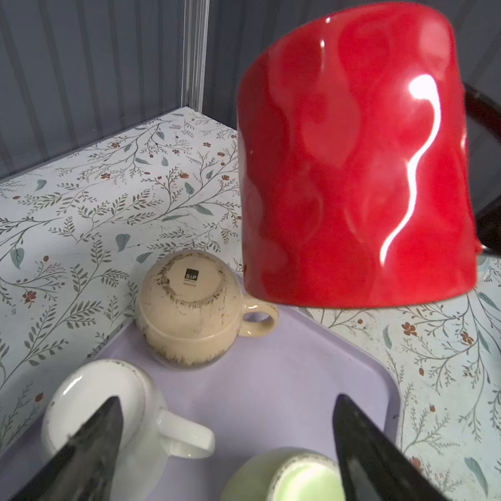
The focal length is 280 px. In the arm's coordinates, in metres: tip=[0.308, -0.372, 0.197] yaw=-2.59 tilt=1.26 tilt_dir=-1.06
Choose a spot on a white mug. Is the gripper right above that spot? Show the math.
White mug: at (158, 435)
Going straight down, the gripper lands at: (197, 495)
Error right in the picture ≈ -0.029 m
Error up in the picture ≈ 0.017 m
Picture right, in the arm's axes = (cos(yaw), sin(yaw)) = (cos(-2.59), sin(-2.59)) = (-0.852, -0.524)
Picture up, in the arm's axes = (-sin(yaw), cos(yaw)) = (0.524, -0.852)
Move = error right × picture right + error up × picture up = -0.029 × (-0.852, -0.524) + 0.017 × (0.524, -0.852) = (0.034, 0.001) m
New position = tip + move = (0.308, -0.372) + (0.034, 0.001) = (0.342, -0.371) m
Length of the move = √(0.034² + 0.001²) = 0.034 m
Lined up (within 0.02 m)? 0.034 ≥ 0.02, so no
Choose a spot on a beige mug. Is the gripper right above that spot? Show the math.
Beige mug: at (194, 303)
Going straight down, the gripper lands at: (197, 495)
Error right in the picture ≈ -0.013 m
Error up in the picture ≈ 0.102 m
Picture right, in the arm's axes = (cos(yaw), sin(yaw)) = (cos(-2.59), sin(-2.59)) = (-0.852, -0.524)
Picture up, in the arm's axes = (-sin(yaw), cos(yaw)) = (0.524, -0.852)
Move = error right × picture right + error up × picture up = -0.013 × (-0.852, -0.524) + 0.102 × (0.524, -0.852) = (0.065, -0.080) m
New position = tip + move = (0.308, -0.372) + (0.065, -0.080) = (0.373, -0.452) m
Length of the move = √(0.065² + (-0.080)²) = 0.103 m
Lined up (within 0.02 m)? 0.103 ≥ 0.02, so no
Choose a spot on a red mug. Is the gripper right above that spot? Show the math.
Red mug: at (353, 160)
Going straight down, the gripper lands at: (197, 495)
Error right in the picture ≈ 0.030 m
Error up in the picture ≈ 0.045 m
Picture right, in the arm's axes = (cos(yaw), sin(yaw)) = (cos(-2.59), sin(-2.59)) = (-0.852, -0.524)
Picture up, in the arm's axes = (-sin(yaw), cos(yaw)) = (0.524, -0.852)
Move = error right × picture right + error up × picture up = 0.030 × (-0.852, -0.524) + 0.045 × (0.524, -0.852) = (-0.002, -0.054) m
New position = tip + move = (0.308, -0.372) + (-0.002, -0.054) = (0.306, -0.426) m
Length of the move = √((-0.002)² + (-0.054)²) = 0.054 m
Lined up (within 0.02 m)? 0.054 ≥ 0.02, so no
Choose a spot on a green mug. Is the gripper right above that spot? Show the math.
Green mug: at (289, 474)
Going straight down, the gripper lands at: (197, 495)
Error right in the picture ≈ 0.044 m
Error up in the picture ≈ -0.003 m
Picture right, in the arm's axes = (cos(yaw), sin(yaw)) = (cos(-2.59), sin(-2.59)) = (-0.852, -0.524)
Picture up, in the arm's axes = (-sin(yaw), cos(yaw)) = (0.524, -0.852)
Move = error right × picture right + error up × picture up = 0.044 × (-0.852, -0.524) + (-0.003) × (0.524, -0.852) = (-0.039, -0.021) m
New position = tip + move = (0.308, -0.372) + (-0.039, -0.021) = (0.269, -0.393) m
Length of the move = √((-0.039)² + (-0.021)²) = 0.044 m
Lined up (within 0.02 m)? 0.044 ≥ 0.02, so no
